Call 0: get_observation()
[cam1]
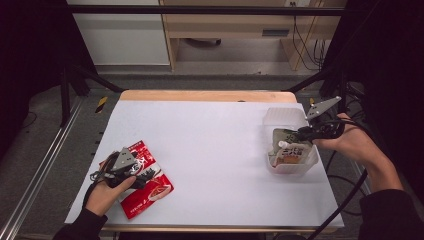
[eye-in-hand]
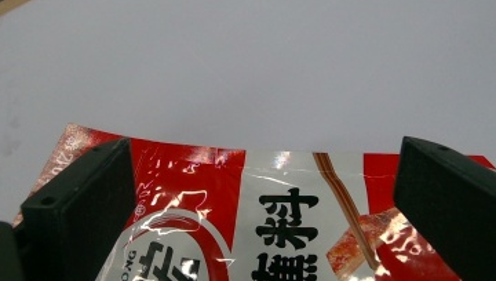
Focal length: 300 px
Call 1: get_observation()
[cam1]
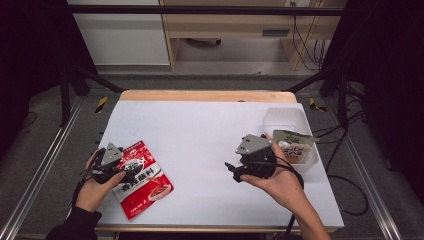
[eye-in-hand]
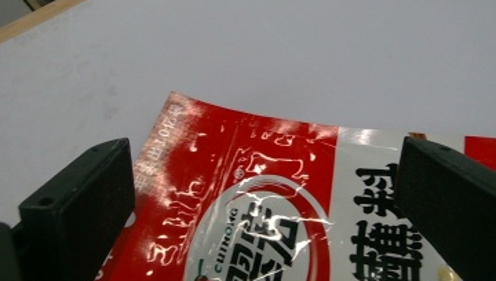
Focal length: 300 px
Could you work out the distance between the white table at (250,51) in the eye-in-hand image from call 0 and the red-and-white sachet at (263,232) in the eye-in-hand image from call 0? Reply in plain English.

About 5.1 inches, straight-line.

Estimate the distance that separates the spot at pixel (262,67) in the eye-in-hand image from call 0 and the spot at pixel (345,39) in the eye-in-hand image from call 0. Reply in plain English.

approx 2.4 inches

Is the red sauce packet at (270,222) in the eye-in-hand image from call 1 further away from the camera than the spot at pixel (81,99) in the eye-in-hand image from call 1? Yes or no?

no

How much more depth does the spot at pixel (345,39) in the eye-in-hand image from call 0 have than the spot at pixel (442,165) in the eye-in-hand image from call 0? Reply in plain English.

Approximately 5.1 inches.

